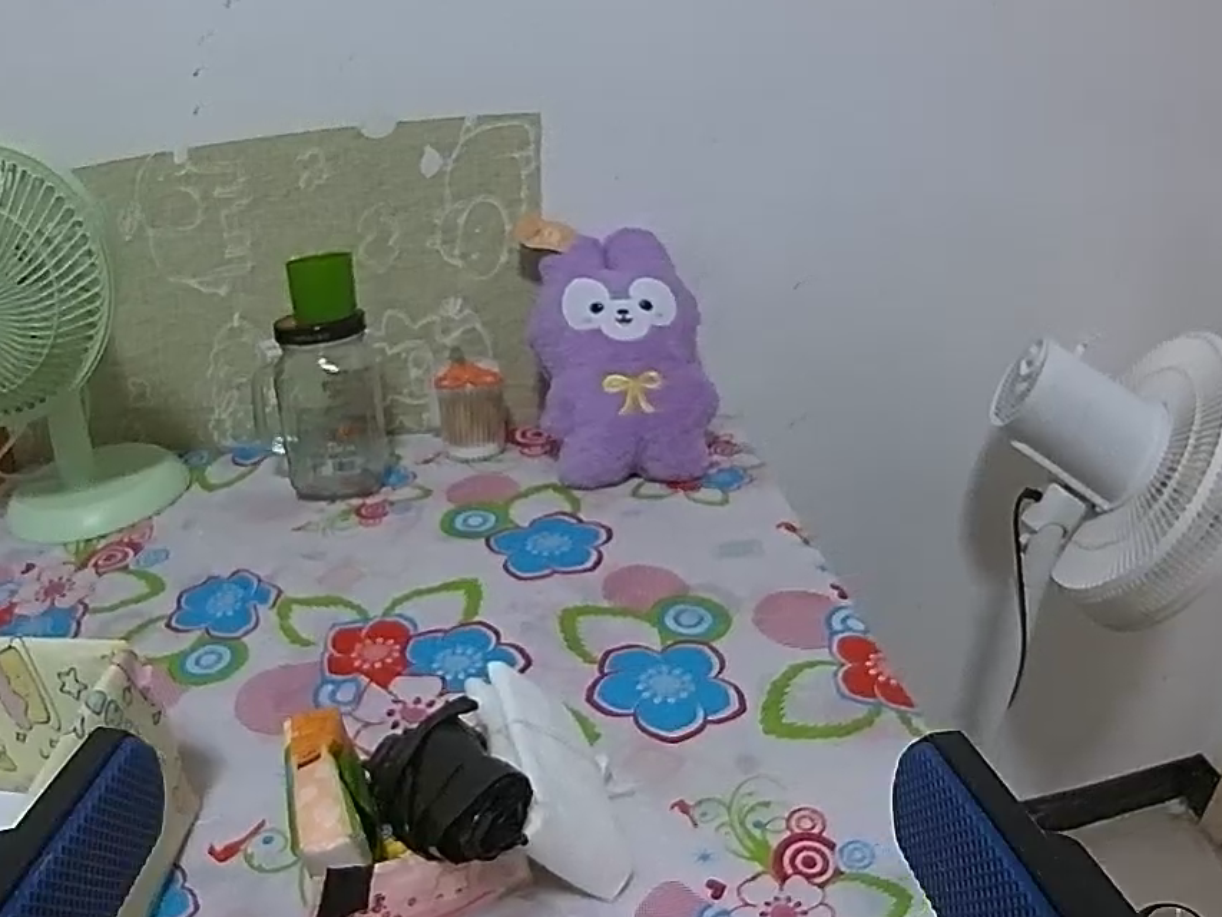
The width across the purple plush works out to 12 centimeters.
The distance of the purple plush at [616, 323] from the white fan at [1165, 457] is about 50 centimeters.
